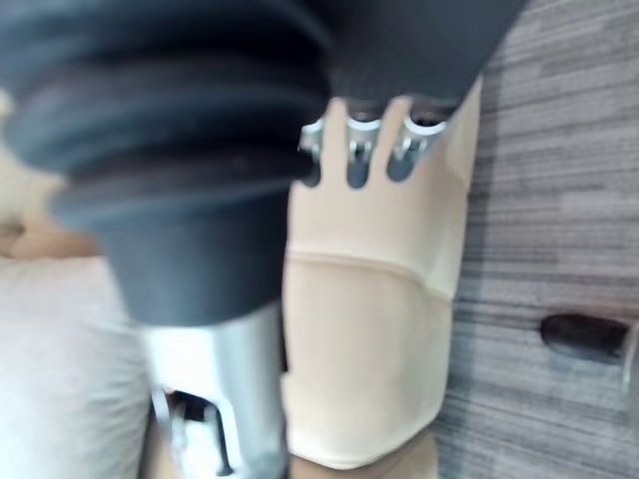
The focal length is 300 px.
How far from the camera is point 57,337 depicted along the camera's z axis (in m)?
0.316

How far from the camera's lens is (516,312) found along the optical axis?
548 mm

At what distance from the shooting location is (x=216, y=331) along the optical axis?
2.81 inches

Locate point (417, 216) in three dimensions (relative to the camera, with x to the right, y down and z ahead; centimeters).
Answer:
(11.1, -3.6, 31.4)

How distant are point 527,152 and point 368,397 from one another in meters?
0.590

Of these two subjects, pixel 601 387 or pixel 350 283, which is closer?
pixel 350 283

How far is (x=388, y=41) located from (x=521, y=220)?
63.1 cm

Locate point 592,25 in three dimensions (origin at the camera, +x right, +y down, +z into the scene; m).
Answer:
(0.554, -0.443, 0.570)

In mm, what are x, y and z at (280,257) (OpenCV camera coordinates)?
(-8, 2, 72)

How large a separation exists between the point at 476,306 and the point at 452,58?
1.981 feet

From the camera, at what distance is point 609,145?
51.9cm

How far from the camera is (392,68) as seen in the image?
0.264 feet

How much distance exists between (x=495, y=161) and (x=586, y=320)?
0.336 m

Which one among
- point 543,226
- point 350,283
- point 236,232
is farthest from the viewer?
point 543,226

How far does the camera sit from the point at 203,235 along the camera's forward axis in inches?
2.41

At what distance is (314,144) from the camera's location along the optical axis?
13.1 centimetres

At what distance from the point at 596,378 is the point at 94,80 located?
68.8 centimetres

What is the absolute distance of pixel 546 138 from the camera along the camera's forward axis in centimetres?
57.7

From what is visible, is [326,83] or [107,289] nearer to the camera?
[326,83]

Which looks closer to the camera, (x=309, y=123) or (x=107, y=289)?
(x=309, y=123)

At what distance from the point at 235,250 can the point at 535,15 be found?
91.6cm

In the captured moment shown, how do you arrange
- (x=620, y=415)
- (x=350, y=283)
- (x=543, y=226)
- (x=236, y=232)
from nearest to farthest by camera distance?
(x=236, y=232) < (x=350, y=283) < (x=620, y=415) < (x=543, y=226)

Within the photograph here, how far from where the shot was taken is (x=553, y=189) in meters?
0.554
